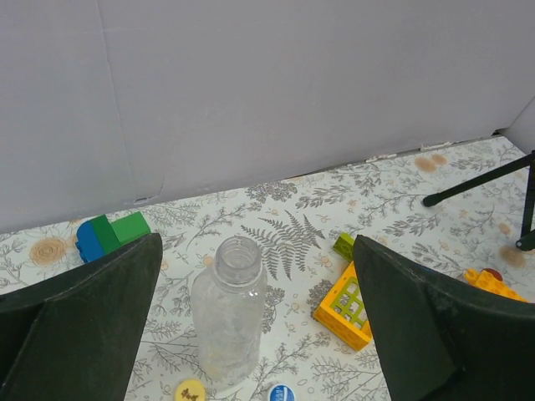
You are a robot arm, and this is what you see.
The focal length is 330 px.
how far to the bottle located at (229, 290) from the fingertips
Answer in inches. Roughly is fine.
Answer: 3 in
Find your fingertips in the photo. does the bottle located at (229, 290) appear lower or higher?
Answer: lower
